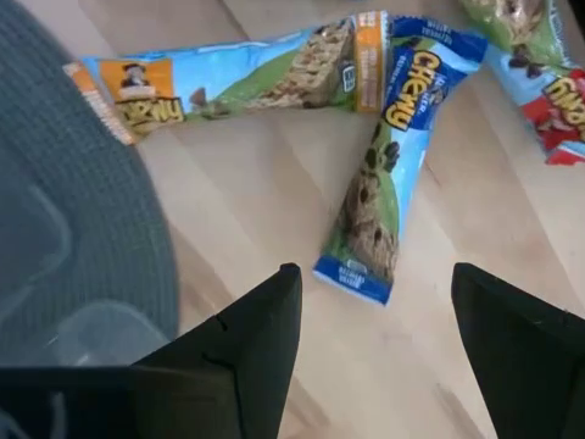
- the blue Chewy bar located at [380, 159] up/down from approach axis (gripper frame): Up by 19 mm
